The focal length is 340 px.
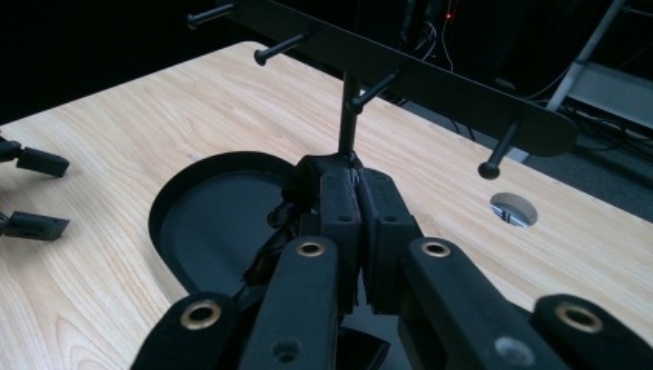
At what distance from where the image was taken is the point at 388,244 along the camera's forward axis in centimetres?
7.8

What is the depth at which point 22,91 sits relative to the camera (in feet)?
2.340

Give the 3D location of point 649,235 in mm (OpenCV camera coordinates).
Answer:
(337, 53, 347)

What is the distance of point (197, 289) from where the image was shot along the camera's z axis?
281 mm

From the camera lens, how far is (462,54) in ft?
5.445

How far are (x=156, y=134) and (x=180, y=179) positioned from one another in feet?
0.413

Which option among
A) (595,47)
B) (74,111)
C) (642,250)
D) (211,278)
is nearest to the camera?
(211,278)

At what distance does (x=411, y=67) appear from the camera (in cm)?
17.8

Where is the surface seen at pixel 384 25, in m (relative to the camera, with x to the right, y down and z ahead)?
(0.263, -0.718, 1.505)

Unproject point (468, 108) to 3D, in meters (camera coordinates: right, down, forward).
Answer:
(0.073, -0.039, 0.171)

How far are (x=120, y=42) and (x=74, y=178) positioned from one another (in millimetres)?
595

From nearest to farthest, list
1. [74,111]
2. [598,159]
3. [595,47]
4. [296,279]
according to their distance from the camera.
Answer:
[296,279], [74,111], [595,47], [598,159]

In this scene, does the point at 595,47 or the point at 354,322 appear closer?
the point at 354,322

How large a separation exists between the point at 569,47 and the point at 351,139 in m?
1.721

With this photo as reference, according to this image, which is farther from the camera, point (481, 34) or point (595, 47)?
point (481, 34)

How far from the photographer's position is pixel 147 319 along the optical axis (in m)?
0.265

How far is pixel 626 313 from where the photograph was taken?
0.285 m

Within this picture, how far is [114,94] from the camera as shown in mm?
496

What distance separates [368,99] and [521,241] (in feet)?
0.857

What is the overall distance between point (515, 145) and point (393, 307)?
128 mm

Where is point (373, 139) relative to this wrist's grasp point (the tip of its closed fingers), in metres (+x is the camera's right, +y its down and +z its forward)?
(0.054, -0.066, 0.330)

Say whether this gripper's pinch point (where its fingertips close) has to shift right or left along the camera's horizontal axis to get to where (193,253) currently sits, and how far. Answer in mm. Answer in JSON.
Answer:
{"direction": "left", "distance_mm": 131}

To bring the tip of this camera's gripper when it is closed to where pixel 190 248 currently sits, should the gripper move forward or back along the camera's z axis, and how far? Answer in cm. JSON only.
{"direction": "forward", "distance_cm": 19.9}

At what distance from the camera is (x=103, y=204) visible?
1.141 ft

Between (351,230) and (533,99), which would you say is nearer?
(351,230)

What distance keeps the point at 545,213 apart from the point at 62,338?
0.462 metres

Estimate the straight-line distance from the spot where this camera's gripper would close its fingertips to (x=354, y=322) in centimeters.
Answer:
18.8
